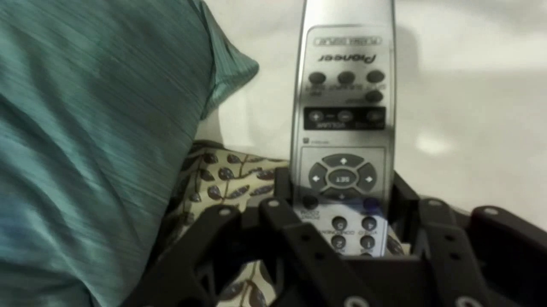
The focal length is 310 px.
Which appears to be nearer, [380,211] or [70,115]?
[380,211]

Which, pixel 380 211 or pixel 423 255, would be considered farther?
pixel 380 211

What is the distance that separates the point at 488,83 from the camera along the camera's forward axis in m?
0.246

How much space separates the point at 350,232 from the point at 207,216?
2.69 inches

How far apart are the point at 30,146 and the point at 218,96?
14.5 centimetres

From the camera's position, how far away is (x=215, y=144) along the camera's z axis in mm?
305

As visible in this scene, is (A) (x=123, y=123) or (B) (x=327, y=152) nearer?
(B) (x=327, y=152)

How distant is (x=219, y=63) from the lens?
0.269 meters

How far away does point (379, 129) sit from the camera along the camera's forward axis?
5.17 inches

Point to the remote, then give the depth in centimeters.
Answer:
[344,134], 13.3 centimeters

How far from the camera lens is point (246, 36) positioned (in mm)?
266

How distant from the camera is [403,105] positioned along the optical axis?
262 mm

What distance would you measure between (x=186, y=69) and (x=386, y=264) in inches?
8.26

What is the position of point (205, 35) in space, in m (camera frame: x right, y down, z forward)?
(-0.058, -0.100, 0.262)

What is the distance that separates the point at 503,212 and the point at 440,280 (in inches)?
2.40

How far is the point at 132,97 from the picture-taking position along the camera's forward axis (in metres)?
0.208

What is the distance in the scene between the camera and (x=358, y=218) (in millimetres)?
143

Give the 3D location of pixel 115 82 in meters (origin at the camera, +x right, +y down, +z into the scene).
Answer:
(-0.101, -0.046, 0.198)
